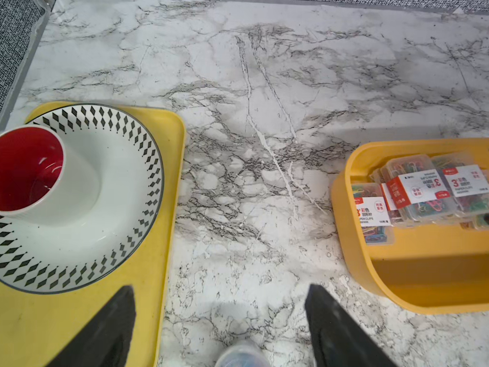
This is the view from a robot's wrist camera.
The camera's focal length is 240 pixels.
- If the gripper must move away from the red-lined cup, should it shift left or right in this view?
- right
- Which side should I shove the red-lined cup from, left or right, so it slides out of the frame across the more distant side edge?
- left
